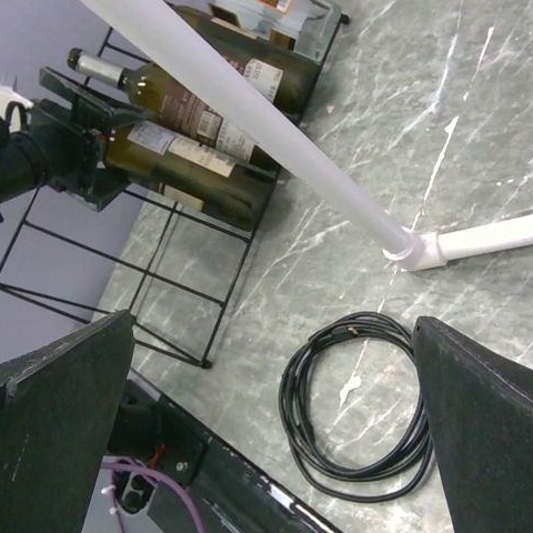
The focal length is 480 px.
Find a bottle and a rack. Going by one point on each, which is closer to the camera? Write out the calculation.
Bottle: pixel (168, 163), depth ~ 56.6 cm
Rack: pixel (27, 294), depth ~ 74.8 cm
Compare the depths: 56.6 < 74.8
Closer to the camera: bottle
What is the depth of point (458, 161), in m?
0.50
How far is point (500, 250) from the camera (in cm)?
42.8
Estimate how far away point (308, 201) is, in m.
0.60
